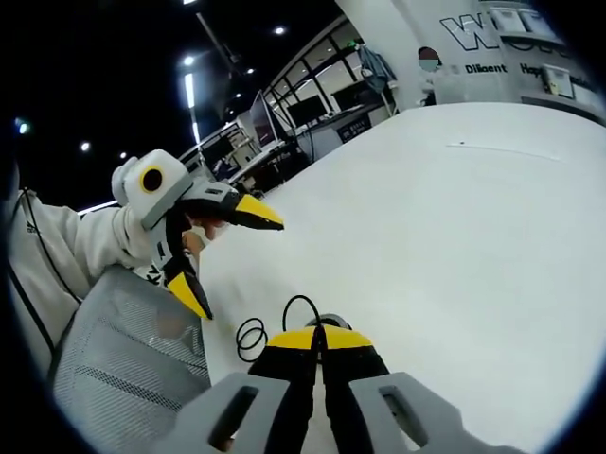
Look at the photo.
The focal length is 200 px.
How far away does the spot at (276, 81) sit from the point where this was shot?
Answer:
404.9 centimeters
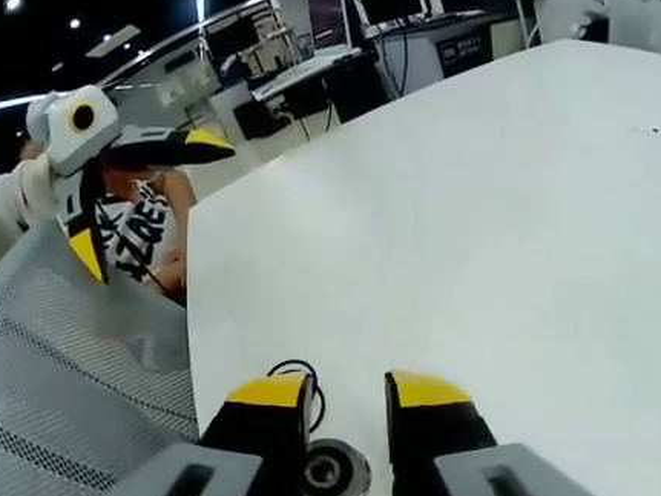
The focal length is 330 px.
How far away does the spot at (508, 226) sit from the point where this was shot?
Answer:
25.0 centimeters
